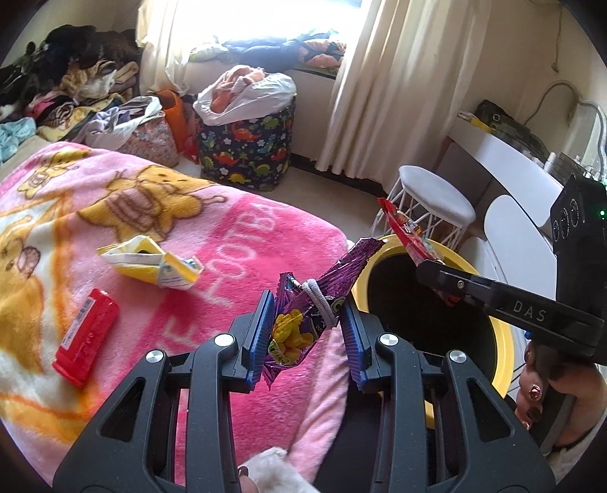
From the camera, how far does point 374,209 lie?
4.467 ft

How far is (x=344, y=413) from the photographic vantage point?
0.17 meters

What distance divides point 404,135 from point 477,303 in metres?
1.27

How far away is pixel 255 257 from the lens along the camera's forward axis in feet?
0.86

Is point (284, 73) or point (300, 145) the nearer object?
point (284, 73)

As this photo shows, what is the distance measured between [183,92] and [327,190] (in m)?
1.23

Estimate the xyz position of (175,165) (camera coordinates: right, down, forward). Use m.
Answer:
(-0.805, -0.474, 1.259)

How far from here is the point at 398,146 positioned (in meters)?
1.17

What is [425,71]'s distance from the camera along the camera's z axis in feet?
2.77

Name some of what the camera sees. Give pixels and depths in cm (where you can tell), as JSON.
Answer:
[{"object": "purple snack bag", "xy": [304, 315], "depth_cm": 9.9}, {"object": "pink cartoon blanket", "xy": [235, 224], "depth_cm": 29.0}, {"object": "white desk", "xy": [524, 178]}, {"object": "red wrapper", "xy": [406, 235], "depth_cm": 17.4}, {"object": "dinosaur-print hamper", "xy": [250, 148], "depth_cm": 102.4}, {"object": "bin", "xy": [497, 334]}]

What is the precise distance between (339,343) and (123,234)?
0.929 ft

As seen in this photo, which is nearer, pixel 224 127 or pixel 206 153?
pixel 224 127

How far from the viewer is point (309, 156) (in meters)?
1.39

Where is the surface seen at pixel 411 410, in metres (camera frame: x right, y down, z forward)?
(0.028, 0.045, 0.045)

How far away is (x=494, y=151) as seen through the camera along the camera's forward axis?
635 millimetres

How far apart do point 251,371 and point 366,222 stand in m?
1.25

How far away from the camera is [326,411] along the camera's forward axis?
0.533 feet

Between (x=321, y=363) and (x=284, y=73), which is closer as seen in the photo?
(x=321, y=363)
